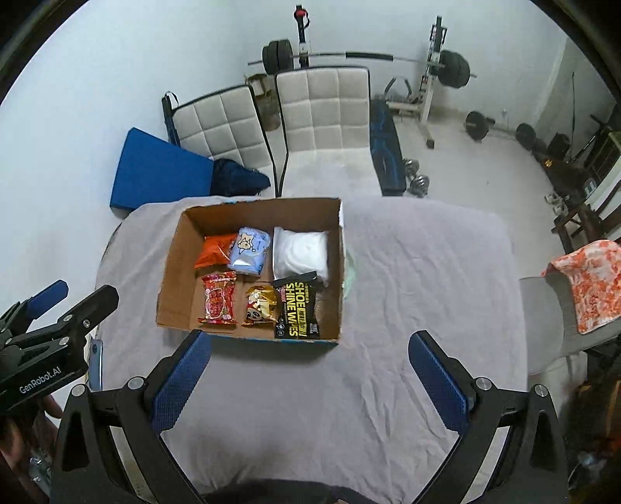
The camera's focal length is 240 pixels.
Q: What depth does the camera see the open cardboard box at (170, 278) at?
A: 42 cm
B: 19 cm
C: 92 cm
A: A
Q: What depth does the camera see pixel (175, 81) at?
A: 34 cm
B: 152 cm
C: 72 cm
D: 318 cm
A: C
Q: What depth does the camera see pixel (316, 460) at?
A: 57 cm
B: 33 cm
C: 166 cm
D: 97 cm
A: B
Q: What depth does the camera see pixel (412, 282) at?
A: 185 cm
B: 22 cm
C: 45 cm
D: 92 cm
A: C
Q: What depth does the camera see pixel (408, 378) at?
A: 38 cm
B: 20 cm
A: A
